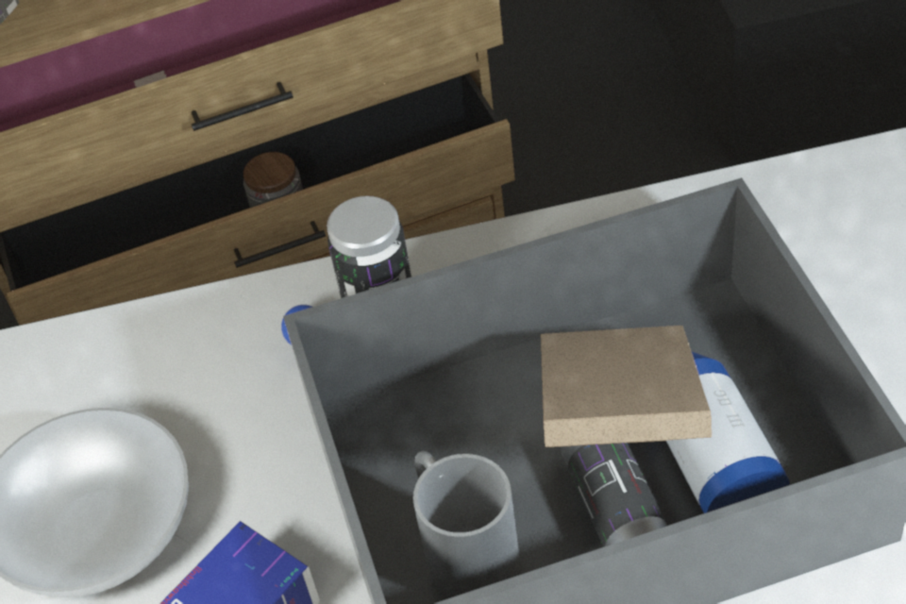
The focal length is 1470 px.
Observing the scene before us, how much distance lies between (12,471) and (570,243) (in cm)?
49.9

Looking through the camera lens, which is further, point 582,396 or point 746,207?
point 746,207

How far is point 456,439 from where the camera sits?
4.030 ft

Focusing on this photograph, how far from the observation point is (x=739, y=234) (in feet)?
4.124

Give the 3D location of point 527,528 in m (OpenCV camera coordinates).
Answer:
(0.059, 0.179, 1.165)

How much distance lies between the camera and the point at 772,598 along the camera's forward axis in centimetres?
110.6

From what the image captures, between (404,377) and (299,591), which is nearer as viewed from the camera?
(299,591)

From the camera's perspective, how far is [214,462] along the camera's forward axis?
4.072ft

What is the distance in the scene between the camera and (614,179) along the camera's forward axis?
2750mm

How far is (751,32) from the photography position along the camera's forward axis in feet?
8.289

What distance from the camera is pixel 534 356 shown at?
4.193ft

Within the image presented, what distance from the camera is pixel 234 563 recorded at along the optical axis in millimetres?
1111

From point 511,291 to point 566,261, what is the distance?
0.052m

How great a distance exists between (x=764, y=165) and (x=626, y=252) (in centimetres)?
24.0

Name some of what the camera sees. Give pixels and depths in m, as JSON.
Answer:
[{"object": "mug", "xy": [461, 509], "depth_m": 1.146}]

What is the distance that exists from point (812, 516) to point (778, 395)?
0.185 meters

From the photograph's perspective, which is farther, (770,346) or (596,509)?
(770,346)

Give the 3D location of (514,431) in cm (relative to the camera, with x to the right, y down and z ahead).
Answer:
(5.2, 10.9, 122.7)
